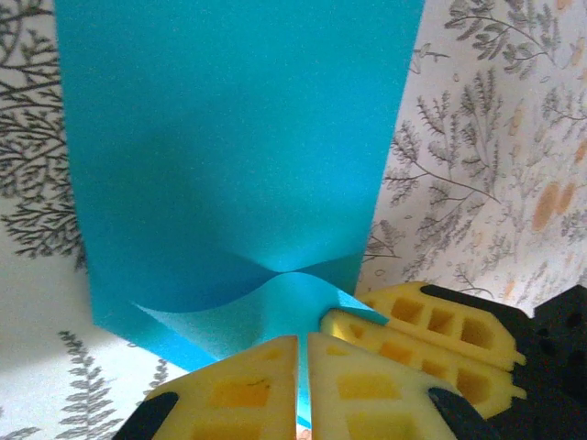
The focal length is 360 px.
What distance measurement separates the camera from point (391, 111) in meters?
0.128

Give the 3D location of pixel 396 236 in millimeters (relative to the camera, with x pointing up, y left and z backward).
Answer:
(-7, -44, -157)

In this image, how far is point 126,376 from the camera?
9.9cm

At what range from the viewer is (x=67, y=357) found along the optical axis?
0.088 m

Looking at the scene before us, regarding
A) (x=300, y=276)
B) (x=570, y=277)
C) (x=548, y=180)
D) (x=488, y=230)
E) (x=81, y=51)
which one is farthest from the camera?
(x=570, y=277)

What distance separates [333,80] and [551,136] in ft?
0.631

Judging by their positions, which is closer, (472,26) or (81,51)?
(81,51)

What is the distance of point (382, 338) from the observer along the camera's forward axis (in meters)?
0.122

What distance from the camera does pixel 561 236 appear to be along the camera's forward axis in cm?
31.4

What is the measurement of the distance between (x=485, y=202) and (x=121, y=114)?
0.189 meters

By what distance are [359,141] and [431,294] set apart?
6.4 cm

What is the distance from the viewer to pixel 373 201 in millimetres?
138

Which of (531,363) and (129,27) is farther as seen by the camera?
(531,363)

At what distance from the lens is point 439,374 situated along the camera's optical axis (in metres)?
0.113

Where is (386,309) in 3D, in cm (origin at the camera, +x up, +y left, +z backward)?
(-3.3, -3.3, -13.1)

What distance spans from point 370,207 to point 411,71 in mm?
52

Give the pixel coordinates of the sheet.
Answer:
(238, 137)

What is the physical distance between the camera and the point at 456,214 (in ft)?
0.600
